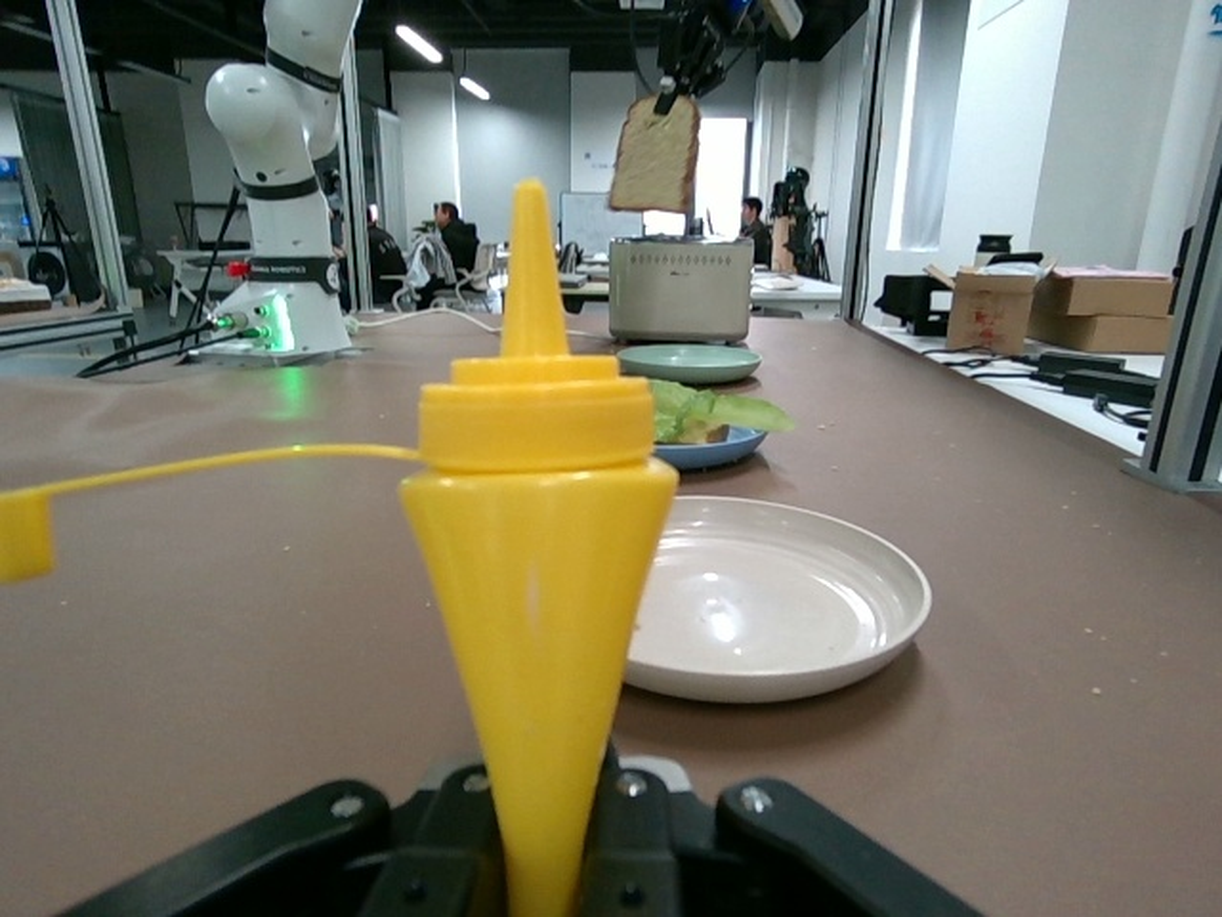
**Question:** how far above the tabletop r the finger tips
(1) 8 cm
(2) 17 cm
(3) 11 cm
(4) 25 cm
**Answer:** 1

